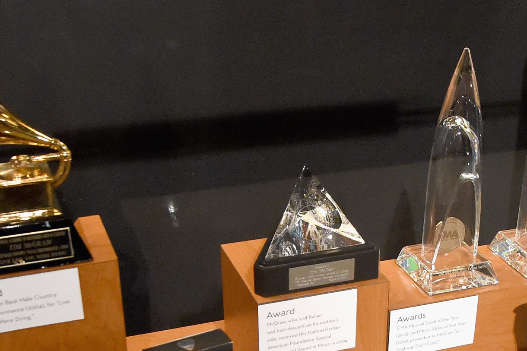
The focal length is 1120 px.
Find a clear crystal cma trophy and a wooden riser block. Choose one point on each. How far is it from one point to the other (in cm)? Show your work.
Clear crystal cma trophy: pixel (453, 195), depth ≈ 160.3 cm
Wooden riser block: pixel (502, 316), depth ≈ 166.2 cm
Offset in the image plane ≈ 19.1 cm
Depth offset = 166.2 − 160.3 = 5.9 cm
Straight-line distance = √(offset in the image plane² + depth offset²) = √(19.1² + 5.9²) = 20.0 cm
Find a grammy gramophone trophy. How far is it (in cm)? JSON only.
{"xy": [22, 200], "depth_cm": 140.2}
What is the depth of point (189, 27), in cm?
190.3
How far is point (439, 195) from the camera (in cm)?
160.8
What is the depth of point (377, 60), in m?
2.063
